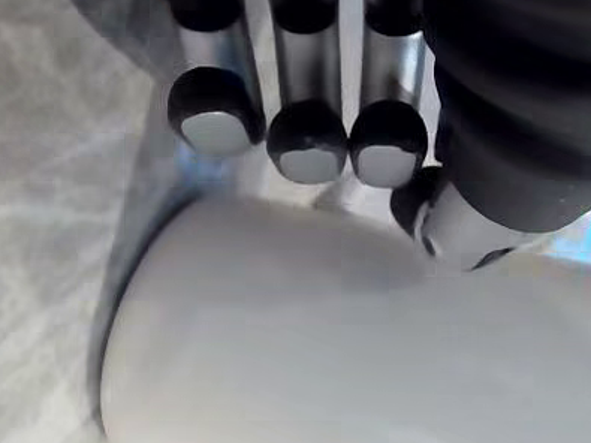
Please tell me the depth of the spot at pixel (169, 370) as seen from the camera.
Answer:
13.8cm.
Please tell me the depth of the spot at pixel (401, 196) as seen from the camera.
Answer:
10.8cm.
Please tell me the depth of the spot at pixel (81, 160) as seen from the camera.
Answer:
11.9cm.
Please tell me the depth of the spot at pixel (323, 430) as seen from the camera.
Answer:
12.1cm.
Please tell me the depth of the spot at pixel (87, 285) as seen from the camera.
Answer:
13.4cm.
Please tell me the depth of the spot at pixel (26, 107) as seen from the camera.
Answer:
10.3cm.
